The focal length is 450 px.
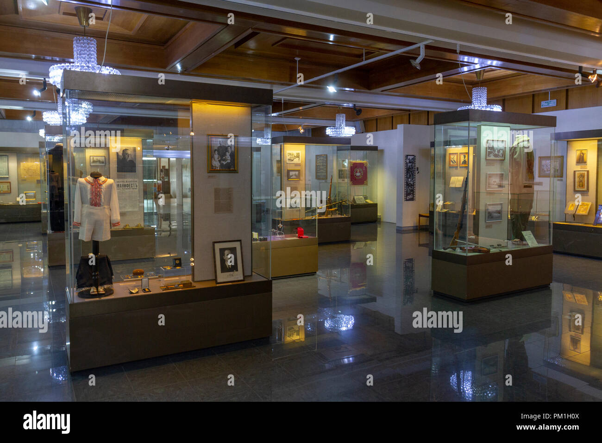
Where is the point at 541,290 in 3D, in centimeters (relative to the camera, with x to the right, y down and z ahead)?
(376, 108, 702)

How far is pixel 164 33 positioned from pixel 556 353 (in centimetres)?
673

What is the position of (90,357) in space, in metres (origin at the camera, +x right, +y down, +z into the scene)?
(-1.91, 1.24, 4.09)

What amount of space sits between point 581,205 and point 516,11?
656 centimetres

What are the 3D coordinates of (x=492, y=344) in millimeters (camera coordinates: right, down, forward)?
(2033, 1307, 4762)

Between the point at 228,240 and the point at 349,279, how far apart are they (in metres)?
3.43

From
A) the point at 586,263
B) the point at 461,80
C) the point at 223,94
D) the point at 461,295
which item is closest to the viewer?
the point at 223,94

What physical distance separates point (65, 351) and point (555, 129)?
11442mm

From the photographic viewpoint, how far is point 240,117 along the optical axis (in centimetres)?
481

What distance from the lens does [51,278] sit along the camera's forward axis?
7938mm

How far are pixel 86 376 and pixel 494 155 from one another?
599 cm

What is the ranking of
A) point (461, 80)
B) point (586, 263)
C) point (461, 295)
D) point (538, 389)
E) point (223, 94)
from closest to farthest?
point (538, 389) < point (223, 94) < point (461, 295) < point (586, 263) < point (461, 80)

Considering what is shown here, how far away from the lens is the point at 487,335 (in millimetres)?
5051

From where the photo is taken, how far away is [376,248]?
1111 cm

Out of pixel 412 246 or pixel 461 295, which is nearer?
pixel 461 295

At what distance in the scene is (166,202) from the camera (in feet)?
15.4

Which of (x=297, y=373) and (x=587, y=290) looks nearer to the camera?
(x=297, y=373)

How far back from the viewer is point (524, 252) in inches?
270

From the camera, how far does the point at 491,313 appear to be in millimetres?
5871

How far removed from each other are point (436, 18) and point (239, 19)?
93.1 inches

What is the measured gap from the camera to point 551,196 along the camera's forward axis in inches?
293

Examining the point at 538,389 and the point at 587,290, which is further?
the point at 587,290

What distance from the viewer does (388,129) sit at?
17312mm
